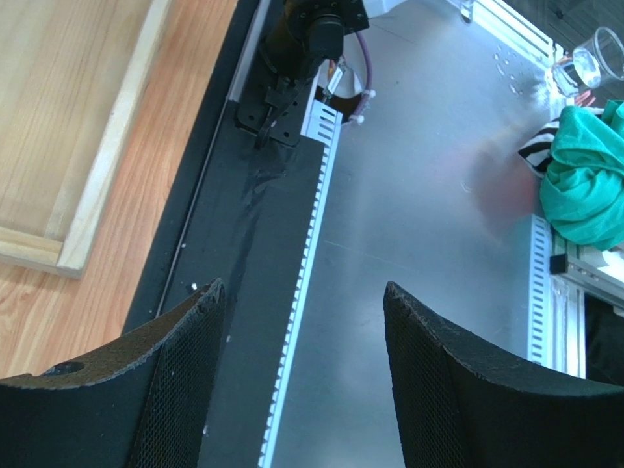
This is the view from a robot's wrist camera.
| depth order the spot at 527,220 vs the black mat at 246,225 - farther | the spot at 527,220 |
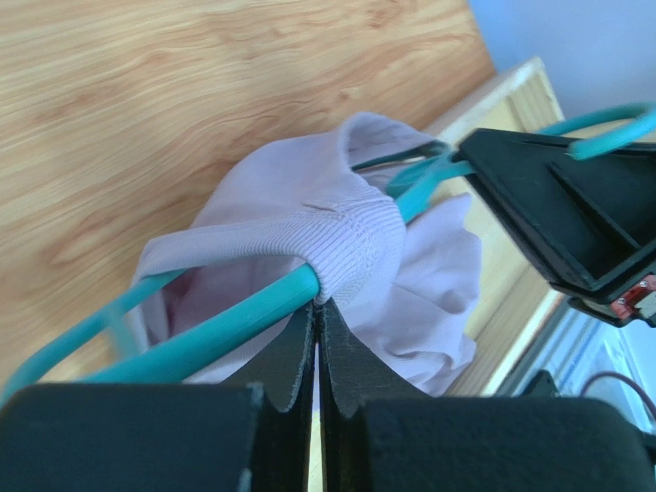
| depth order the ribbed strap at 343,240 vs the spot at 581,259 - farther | the spot at 581,259 |
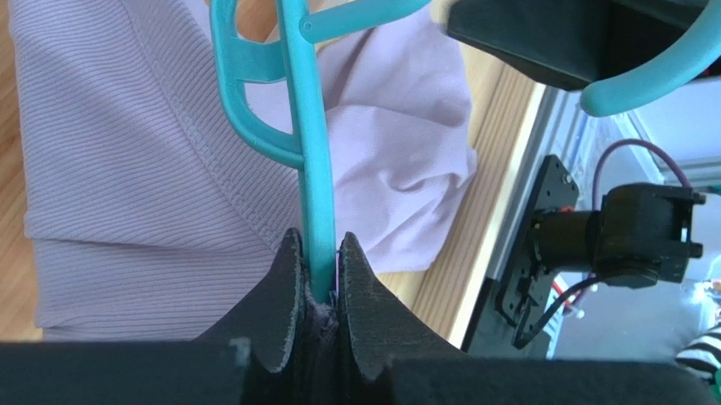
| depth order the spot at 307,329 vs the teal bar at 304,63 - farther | the teal bar at 304,63 |
